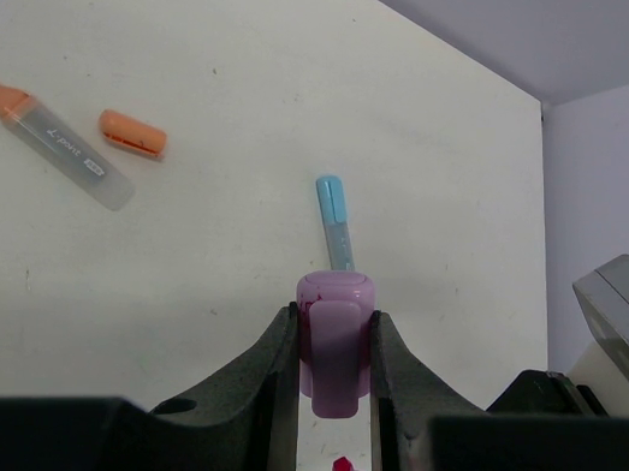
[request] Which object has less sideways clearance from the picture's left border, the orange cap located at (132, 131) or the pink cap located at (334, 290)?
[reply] the orange cap
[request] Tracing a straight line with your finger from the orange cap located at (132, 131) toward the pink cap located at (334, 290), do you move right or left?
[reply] right
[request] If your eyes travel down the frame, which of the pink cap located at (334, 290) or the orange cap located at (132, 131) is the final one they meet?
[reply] the pink cap
